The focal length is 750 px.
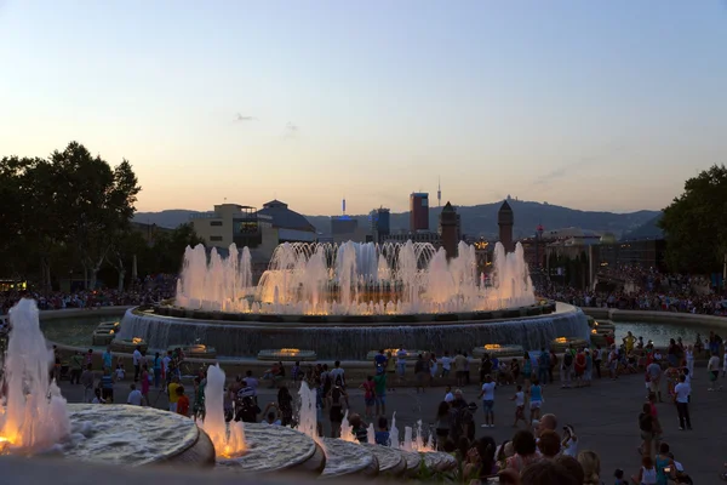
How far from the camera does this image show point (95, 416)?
7.65m

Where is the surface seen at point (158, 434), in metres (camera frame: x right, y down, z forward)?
(-1.78, 1.67, 6.54)

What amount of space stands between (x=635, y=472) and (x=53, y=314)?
37.2 m

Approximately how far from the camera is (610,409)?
16.9 metres

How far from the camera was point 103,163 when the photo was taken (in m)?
54.3

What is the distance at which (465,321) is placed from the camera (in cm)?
2514

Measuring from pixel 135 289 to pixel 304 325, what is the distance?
129 ft

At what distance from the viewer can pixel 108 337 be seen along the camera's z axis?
2842 centimetres

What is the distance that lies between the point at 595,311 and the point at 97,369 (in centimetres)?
2782

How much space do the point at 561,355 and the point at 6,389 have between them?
17.5 metres

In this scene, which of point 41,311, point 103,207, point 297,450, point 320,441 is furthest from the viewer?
point 103,207

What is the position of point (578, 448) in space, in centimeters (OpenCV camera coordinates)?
(377, 360, 1319)

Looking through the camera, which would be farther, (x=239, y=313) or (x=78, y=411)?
(x=239, y=313)

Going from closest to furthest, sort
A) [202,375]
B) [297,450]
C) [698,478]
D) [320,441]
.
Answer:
[297,450]
[320,441]
[698,478]
[202,375]

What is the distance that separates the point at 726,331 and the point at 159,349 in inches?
1016

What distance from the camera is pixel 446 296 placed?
36.7 meters

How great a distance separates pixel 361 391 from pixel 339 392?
4.38m

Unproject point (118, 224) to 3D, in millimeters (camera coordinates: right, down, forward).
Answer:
(-17907, -1282, 54938)

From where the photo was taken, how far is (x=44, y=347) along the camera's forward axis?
1066cm

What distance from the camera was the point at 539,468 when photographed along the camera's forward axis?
3414mm

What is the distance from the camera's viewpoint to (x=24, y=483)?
2006 mm

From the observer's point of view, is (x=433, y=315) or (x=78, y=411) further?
(x=433, y=315)

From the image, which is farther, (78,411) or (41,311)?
(41,311)
